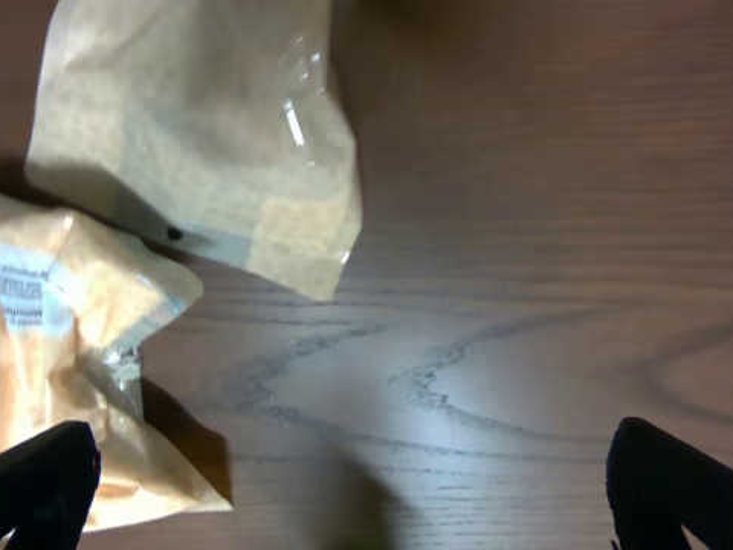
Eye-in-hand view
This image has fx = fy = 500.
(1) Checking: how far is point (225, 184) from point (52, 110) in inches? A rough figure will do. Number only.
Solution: 3
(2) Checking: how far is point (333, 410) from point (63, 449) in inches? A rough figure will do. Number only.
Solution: 7
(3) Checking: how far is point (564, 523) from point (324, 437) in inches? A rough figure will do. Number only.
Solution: 6
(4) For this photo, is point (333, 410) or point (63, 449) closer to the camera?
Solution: point (63, 449)
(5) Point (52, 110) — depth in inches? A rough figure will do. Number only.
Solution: 8
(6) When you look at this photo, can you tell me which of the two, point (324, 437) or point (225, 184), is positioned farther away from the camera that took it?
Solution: point (324, 437)
